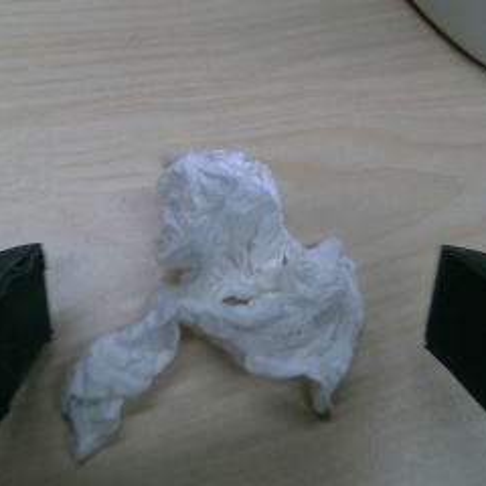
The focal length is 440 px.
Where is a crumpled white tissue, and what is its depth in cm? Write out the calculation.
Location: (246, 294)
Endpoints: (149, 301), (337, 387)
Span in the image = √((337 - 149)² + (387 - 301)²) = 207 px
Real span ≈ 4.7 cm
Depth = focal length · real span / span in the image = 440 · 4.7 / 207 = 10.0 cm
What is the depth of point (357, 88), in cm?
15.3
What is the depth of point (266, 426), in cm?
9.9
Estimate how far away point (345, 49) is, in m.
0.161
